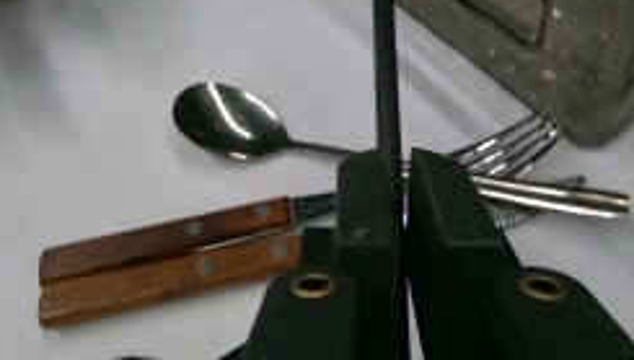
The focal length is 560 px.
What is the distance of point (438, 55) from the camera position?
0.849ft

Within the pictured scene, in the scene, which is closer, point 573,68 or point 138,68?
point 573,68

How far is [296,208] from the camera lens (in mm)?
217

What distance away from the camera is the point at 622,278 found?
0.186 m

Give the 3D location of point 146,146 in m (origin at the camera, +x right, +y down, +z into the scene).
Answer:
(-0.077, -0.015, 0.257)

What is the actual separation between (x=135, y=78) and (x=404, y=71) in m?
0.135

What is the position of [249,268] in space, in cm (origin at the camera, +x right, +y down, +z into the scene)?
(-2.4, 3.1, 20.2)

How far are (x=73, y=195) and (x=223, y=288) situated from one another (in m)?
0.087

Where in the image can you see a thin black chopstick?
[384, 24]

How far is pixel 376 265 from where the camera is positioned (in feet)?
0.248

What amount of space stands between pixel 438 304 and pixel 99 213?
0.196 meters

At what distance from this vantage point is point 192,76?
27.9 cm

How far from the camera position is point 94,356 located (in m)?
0.204

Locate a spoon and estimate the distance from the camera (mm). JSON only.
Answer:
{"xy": [223, 120], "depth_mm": 242}

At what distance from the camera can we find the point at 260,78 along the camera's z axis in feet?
0.887

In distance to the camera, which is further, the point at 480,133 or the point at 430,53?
the point at 430,53

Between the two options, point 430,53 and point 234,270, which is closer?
point 234,270

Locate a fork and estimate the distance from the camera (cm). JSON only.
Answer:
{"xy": [503, 151], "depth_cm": 21.7}

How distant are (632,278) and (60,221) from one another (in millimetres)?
222

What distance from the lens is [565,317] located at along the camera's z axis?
0.064 meters
